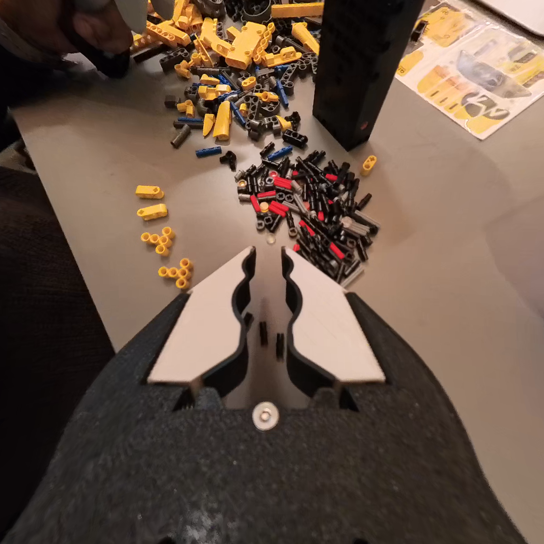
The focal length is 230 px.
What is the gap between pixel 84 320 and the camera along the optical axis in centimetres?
19.4

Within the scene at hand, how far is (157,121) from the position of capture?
232 mm

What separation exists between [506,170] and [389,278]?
14.2 centimetres

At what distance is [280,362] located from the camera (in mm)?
162

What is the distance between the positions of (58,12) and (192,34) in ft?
0.394

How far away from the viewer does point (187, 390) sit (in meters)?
0.062

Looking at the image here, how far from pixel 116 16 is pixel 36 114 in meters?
0.135

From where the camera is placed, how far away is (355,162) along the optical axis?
0.204m

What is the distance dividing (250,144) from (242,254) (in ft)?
0.481

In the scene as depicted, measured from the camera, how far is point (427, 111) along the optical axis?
8.41 inches

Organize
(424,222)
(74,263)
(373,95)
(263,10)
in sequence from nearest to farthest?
1. (373,95)
2. (424,222)
3. (74,263)
4. (263,10)

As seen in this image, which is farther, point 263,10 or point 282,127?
point 263,10

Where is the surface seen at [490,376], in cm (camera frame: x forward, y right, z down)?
(15.1, 14.4, 6.9)

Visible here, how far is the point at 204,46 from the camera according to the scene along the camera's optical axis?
253 millimetres

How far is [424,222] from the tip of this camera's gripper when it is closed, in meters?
0.129

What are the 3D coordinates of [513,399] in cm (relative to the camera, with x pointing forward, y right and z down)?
(14.6, 15.5, 8.2)

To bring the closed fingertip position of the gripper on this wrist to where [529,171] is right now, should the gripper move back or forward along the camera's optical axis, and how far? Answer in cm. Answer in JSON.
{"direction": "forward", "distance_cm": 3.7}

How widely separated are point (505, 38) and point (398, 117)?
0.151 m

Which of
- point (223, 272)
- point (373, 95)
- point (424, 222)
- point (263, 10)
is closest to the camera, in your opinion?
point (223, 272)

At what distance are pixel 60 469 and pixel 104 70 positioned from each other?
34.8 cm

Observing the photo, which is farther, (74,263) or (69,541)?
(74,263)

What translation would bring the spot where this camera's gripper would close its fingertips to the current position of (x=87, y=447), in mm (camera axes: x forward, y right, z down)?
(-102, -41, 53)

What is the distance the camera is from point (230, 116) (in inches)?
8.76

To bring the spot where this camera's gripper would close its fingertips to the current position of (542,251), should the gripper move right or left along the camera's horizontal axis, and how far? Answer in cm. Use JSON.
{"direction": "right", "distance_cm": 20.3}

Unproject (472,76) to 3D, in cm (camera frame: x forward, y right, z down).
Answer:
(22.1, 19.4, -19.0)

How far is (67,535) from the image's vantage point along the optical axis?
3.7 cm

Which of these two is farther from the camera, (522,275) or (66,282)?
(66,282)
